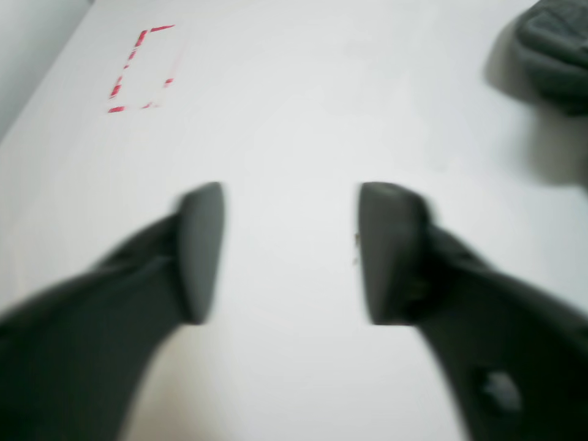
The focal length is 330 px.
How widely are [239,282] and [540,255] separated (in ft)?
0.610

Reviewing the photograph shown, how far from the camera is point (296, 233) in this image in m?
0.239

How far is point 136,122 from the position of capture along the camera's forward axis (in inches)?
14.37

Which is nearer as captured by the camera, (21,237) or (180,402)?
(180,402)

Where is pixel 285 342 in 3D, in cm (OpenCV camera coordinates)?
(-0.5, 7.5, 20.4)

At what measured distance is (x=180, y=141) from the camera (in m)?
0.328

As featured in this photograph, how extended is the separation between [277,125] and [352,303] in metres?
0.173

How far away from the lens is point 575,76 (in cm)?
21.4

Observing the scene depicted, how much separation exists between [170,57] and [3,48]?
1.480ft

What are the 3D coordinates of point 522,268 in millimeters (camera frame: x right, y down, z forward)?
(129, 27, 184)

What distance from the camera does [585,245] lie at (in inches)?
7.10

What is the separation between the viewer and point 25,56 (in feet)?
2.128

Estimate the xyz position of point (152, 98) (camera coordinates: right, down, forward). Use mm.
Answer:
(-160, -138, 378)

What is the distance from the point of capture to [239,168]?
287 millimetres

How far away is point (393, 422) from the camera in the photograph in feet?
0.547

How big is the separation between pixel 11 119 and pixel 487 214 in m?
0.793

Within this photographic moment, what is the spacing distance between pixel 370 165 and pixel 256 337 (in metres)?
0.146

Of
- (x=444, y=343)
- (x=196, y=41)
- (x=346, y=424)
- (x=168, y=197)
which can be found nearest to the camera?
(x=444, y=343)

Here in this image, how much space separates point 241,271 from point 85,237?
16.7cm

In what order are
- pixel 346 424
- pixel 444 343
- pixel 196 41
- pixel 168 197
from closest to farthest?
1. pixel 444 343
2. pixel 346 424
3. pixel 168 197
4. pixel 196 41

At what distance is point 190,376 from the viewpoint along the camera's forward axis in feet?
0.697

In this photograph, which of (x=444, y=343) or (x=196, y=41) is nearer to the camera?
(x=444, y=343)

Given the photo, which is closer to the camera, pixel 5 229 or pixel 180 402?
pixel 180 402
